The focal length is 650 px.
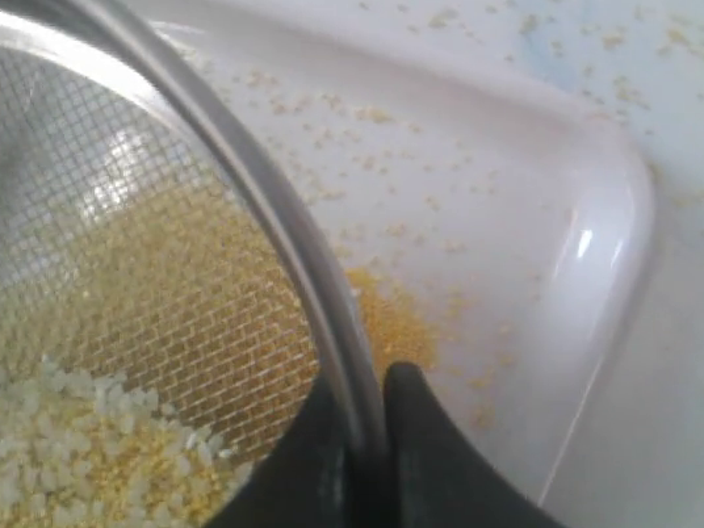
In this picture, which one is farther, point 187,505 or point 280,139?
point 280,139

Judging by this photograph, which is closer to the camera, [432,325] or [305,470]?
[305,470]

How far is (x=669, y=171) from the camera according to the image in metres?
0.166

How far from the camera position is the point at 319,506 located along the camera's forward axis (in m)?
0.075

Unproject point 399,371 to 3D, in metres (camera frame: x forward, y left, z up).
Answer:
(0.114, -0.008, -0.019)

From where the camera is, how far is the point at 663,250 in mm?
168

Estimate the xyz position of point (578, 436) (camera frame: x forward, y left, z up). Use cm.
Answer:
(17.3, -6.0, -4.6)

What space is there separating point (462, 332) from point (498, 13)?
0.280 ft

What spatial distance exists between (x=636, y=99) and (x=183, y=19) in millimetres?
122

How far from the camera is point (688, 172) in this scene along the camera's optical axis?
0.166m

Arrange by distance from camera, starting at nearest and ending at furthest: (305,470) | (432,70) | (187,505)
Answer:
(305,470)
(187,505)
(432,70)

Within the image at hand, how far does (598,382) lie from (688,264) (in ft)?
0.126

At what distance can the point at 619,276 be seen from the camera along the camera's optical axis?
168mm

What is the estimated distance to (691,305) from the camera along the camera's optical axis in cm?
16.8

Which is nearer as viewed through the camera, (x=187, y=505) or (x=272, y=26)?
(x=187, y=505)

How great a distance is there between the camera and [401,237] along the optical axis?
0.174 m

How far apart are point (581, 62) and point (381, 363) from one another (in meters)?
0.095

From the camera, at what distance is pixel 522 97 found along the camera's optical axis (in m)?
0.169

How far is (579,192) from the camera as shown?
169 mm

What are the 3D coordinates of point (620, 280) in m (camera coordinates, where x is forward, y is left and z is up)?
(0.168, -0.069, -0.004)

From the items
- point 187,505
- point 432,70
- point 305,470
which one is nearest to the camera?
point 305,470

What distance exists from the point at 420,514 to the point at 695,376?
12.7 centimetres

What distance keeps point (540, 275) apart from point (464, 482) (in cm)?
10.2
